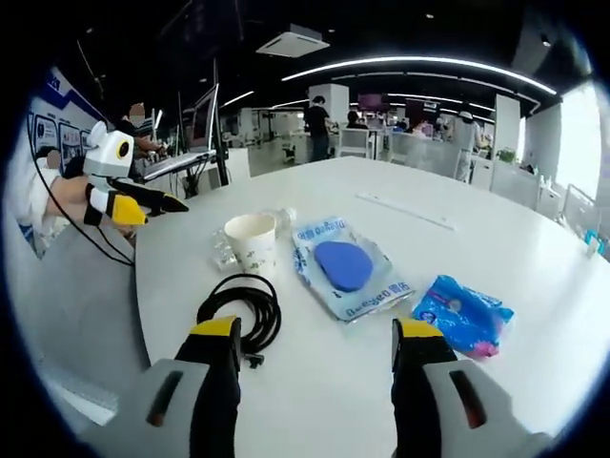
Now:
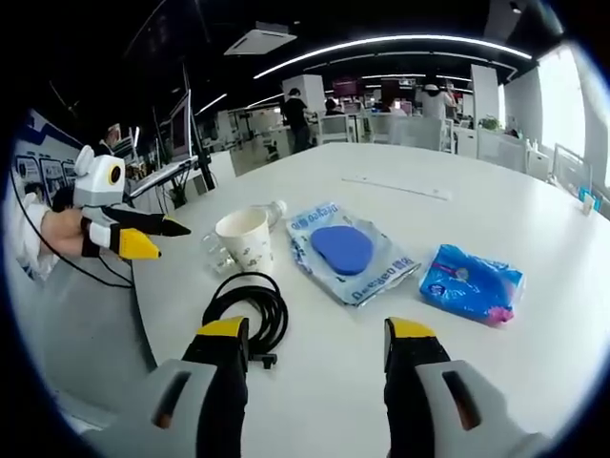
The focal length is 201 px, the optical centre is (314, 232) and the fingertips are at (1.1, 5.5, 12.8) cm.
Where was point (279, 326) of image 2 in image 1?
[271, 329]
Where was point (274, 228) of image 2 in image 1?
[280, 235]
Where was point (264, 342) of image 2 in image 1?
[254, 342]
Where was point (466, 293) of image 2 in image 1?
[456, 324]
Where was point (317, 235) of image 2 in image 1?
[321, 248]
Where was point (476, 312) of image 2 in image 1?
[461, 344]
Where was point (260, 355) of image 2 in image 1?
[249, 355]
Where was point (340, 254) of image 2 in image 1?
[340, 270]
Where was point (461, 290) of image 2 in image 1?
[452, 321]
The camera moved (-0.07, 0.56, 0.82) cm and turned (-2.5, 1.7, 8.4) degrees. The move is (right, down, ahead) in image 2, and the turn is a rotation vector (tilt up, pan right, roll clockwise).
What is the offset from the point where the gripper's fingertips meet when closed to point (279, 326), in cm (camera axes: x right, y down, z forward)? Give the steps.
Match in image 1: (271, 329)
Lens distortion: small
With the camera's turn undone = (271, 329) rotated by (2.5, -1.7, -8.4) degrees = (280, 324)
Disparity in y = 324 - 326 = -2 px, too small to triangulate
Estimated depth ≈ 19.6 cm
Right of the camera ≈ -3.7 cm
Down from the camera ≈ 10.0 cm
Offset = (right, down, depth) - fingertips = (-3.7, 10.0, 19.6) - (1.1, 5.5, 12.8) = (-4.8, 4.5, 6.8) cm
Would closing now pinch that exact spot? no
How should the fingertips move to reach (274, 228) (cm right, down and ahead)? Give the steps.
Match in image 1: (280, 235)
Lens distortion: small
With the camera's turn undone = (280, 235) rotated by (2.5, -1.7, -8.4) degrees = (274, 232)
Disparity in y = 232 - 228 = 4 px, too small to triangulate
Estimated depth ≈ 37.4 cm
Right of the camera ≈ -7.6 cm
Down from the camera ≈ -0.7 cm
Offset = (right, down, depth) - fingertips = (-7.6, -0.7, 37.4) - (1.1, 5.5, 12.8) = (-8.7, -6.2, 24.6) cm
Would closing now pinch that exact spot? no
